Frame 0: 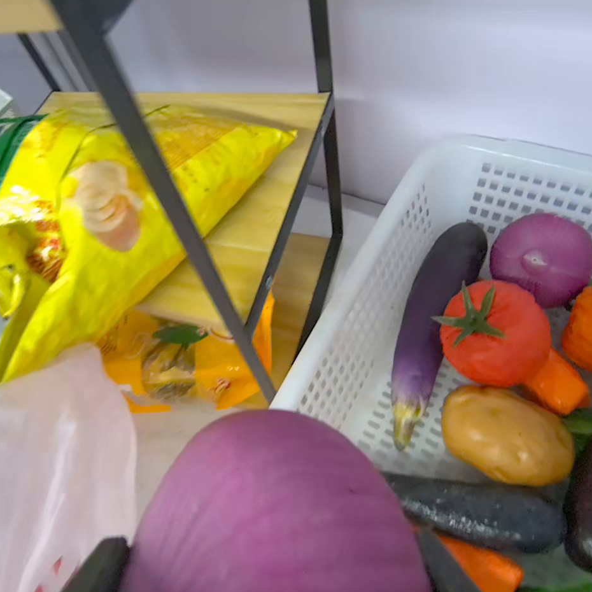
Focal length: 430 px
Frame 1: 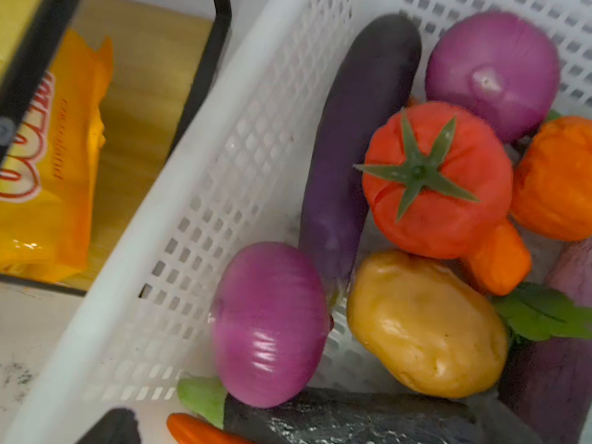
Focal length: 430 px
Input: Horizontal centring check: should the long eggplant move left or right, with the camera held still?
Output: Left.
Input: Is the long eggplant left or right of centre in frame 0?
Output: Right.
